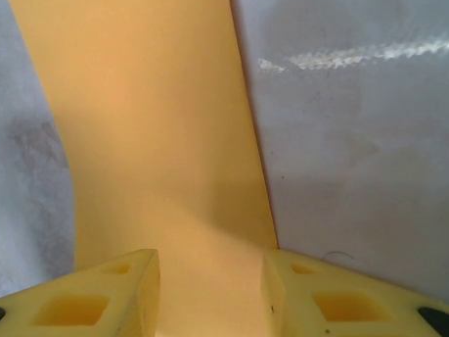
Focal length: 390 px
### What move in the gripper's own frame would carry the fingertips to the sheet located at column 143, row 78?
(A) left 1.9 centimeters; down 3.6 centimeters; forward 3.3 centimeters
(B) left 1.9 centimeters; up 3.6 centimeters; forward 3.3 centimeters
(B) left 1.9 centimeters; up 3.6 centimeters; forward 3.3 centimeters

